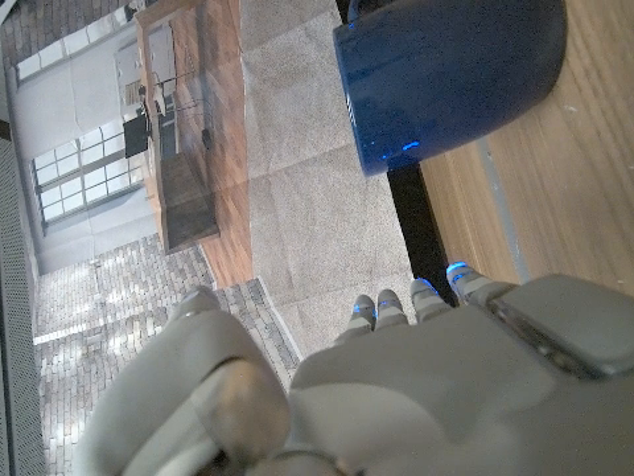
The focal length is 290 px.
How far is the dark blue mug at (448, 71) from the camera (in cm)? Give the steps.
Physical size ≈ 10.6 cm
Endpoints: (346, 97), (566, 42)
Apparent size = √((566 - 346)² + (97 - 42)²) = 227 px
Distance = focal length × physical size / apparent size = 290 × 10.6 / 227 = 13.5 cm
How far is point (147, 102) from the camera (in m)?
0.608
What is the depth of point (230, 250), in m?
0.532
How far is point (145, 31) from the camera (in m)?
0.628
